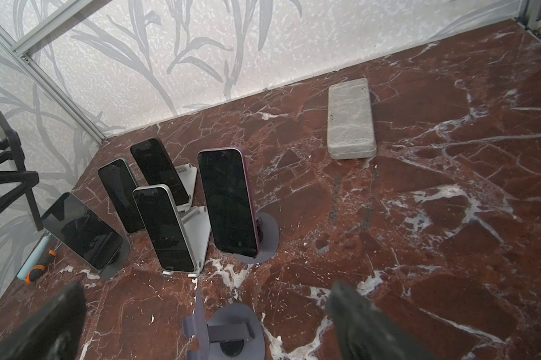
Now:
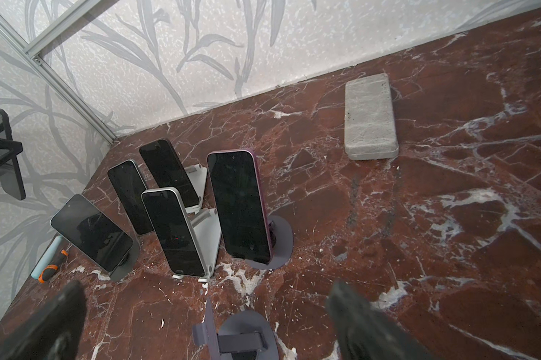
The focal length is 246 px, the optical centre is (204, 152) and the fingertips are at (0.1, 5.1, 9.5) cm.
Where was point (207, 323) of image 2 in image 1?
[197, 315]
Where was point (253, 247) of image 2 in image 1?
[241, 243]
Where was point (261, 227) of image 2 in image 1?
[249, 222]
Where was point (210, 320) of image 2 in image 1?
[200, 312]
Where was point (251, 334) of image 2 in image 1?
[239, 325]
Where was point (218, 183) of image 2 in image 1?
[208, 181]
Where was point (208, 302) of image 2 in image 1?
[198, 296]
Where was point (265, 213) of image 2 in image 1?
[252, 210]
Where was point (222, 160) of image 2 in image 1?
[211, 158]
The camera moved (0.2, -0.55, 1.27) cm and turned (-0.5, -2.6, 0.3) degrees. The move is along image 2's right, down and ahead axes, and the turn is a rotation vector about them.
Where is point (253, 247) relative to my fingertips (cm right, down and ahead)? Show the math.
In image 1: (241, 243)
Lens distortion: small
With the camera's turn undone = (241, 243) rotated by (0.5, 2.6, -0.3) degrees = (253, 241)
Disparity in y = 241 − 247 = -6 px, too small to triangulate
Depth ≈ 32.9 cm
Right of the camera ≈ 6.6 cm
Down from the camera ≈ 11.9 cm
Offset = (right, down, depth) − fingertips = (6.6, 11.9, 32.9) − (0.1, 5.1, 9.5) = (6.5, 6.8, 23.4) cm
Is that point where the fingertips would close? no
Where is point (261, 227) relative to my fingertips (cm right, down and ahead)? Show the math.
In image 1: (249, 222)
Lens distortion: small
With the camera's turn undone = (249, 222) rotated by (0.5, 2.6, -0.3) degrees = (261, 220)
Disparity in y = 220 − 227 = -7 px, too small to triangulate
Depth ≈ 31.3 cm
Right of the camera ≈ 7.3 cm
Down from the camera ≈ 8.9 cm
Offset = (right, down, depth) − fingertips = (7.3, 8.9, 31.3) − (0.1, 5.1, 9.5) = (7.2, 3.8, 21.8) cm
Is that point where the fingertips would close? no
